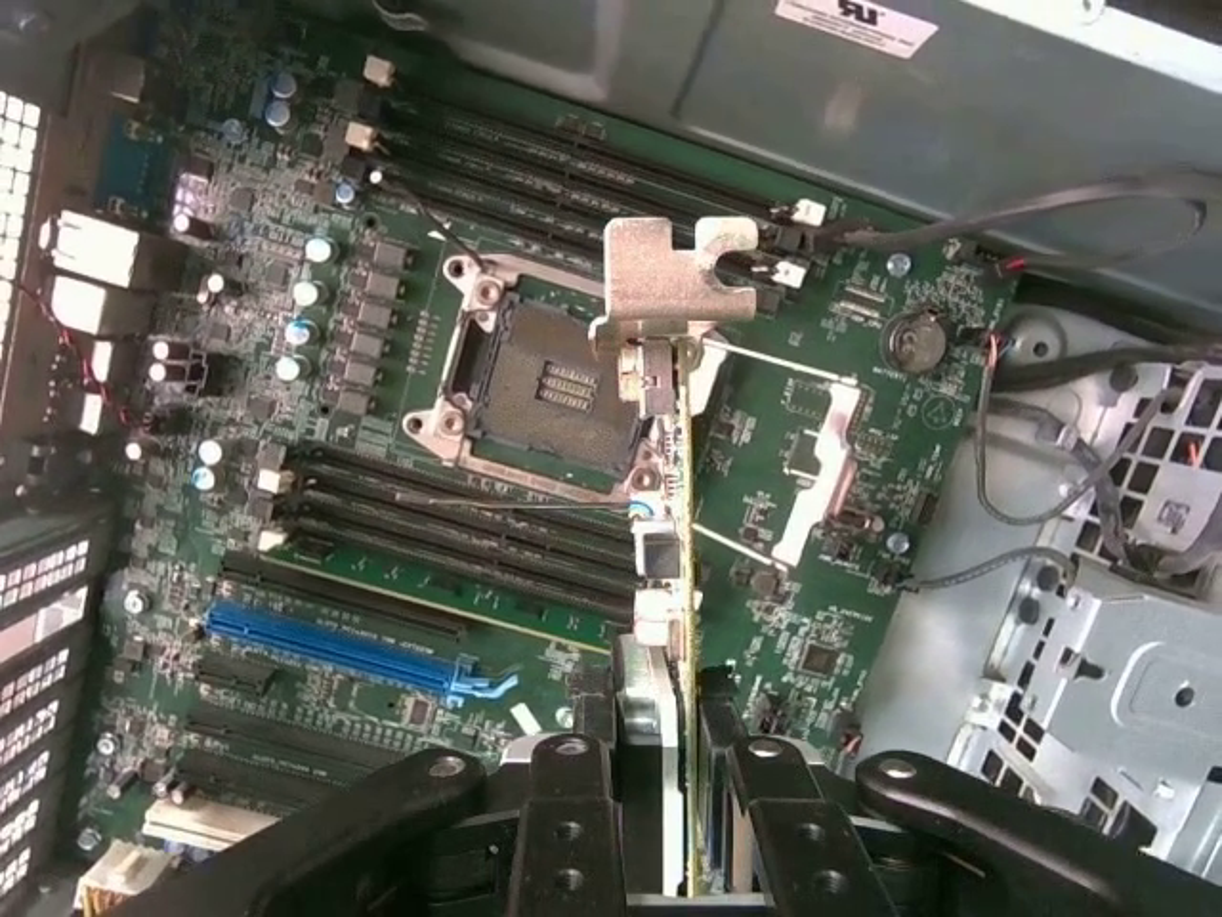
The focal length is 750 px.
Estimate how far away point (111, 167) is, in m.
0.24
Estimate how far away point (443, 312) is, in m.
0.26
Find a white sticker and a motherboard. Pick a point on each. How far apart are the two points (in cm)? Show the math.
White sticker: pixel (871, 33), depth ≈ 15.2 cm
Motherboard: pixel (388, 463), depth ≈ 26.6 cm
Offset in the image plane ≈ 15.8 cm
Depth offset = 26.6 − 15.2 = 11.4 cm
Distance = √(offset in the image plane² + depth offset²) = √(15.8² + 11.4²) = 19.5 cm
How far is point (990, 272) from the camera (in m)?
0.26
